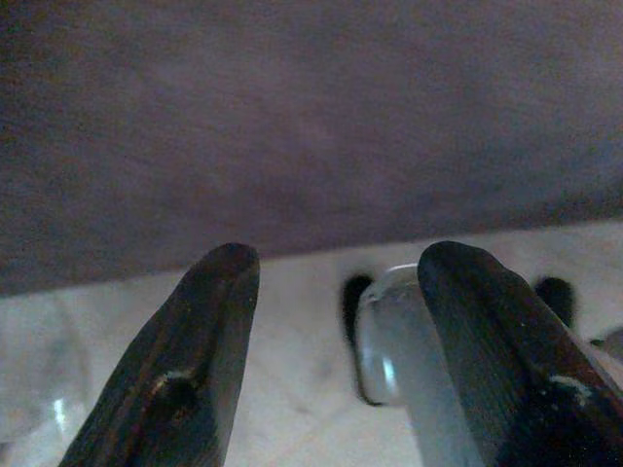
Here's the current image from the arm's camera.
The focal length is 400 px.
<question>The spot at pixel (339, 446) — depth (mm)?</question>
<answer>658 millimeters</answer>
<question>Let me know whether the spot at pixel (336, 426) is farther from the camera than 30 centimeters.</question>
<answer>yes</answer>
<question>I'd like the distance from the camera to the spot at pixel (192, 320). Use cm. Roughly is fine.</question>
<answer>6 centimeters</answer>
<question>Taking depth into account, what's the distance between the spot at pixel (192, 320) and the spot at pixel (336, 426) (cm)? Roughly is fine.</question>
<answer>67 centimeters</answer>
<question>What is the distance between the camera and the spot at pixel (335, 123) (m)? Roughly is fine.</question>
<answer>0.19 meters</answer>
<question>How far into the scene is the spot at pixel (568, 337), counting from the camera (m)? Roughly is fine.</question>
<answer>0.06 meters</answer>
